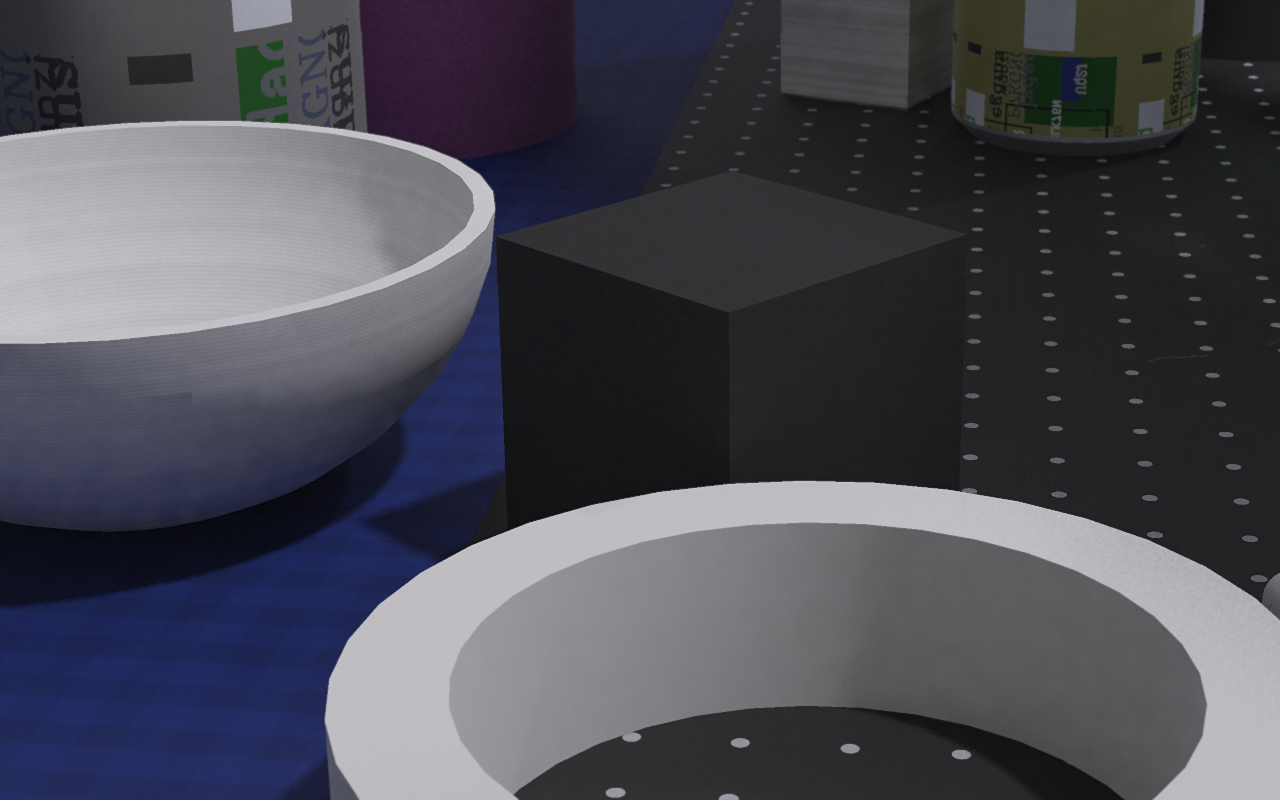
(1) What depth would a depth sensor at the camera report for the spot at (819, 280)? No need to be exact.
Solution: 30 centimetres
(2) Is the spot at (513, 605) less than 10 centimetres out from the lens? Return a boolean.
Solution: False
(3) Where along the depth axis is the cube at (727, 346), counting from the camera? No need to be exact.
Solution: 29 centimetres
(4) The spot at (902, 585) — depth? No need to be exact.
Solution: 28 centimetres
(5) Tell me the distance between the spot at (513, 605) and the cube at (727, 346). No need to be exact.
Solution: 5 centimetres
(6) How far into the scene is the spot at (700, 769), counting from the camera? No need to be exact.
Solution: 28 centimetres
